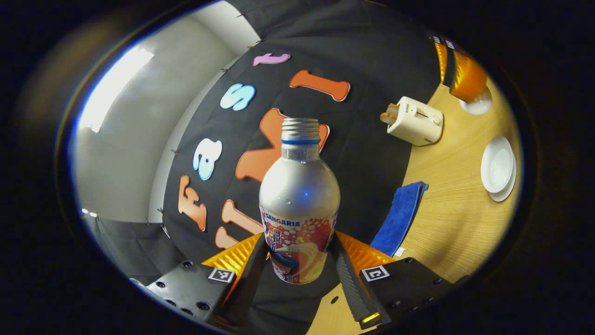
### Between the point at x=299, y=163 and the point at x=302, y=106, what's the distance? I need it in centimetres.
60.8 centimetres.

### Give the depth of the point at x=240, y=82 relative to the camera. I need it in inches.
29.2 inches.

